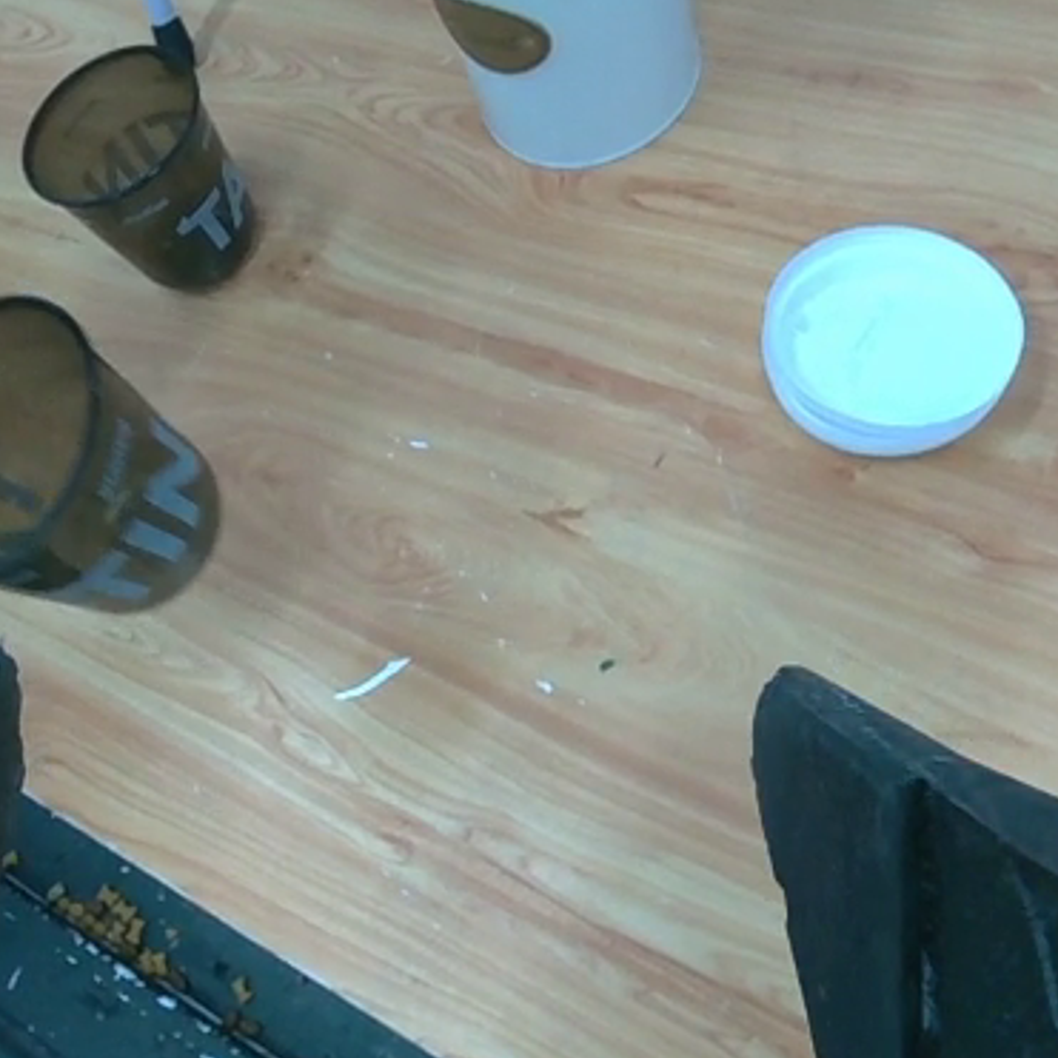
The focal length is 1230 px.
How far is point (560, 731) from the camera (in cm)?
46.7
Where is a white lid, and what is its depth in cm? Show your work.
Location: (894, 315)
Edges: (765, 340), (1022, 340)
Size in pixels = 1022 - 765 = 257 px
Real size ≈ 9.1 cm
Distance = focal length * real size / size in pixels = 1230 * 9.1 / 257 = 43.6 cm
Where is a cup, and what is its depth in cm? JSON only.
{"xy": [38, 491], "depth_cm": 36.3}
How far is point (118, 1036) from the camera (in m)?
0.474
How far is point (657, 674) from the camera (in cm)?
46.3
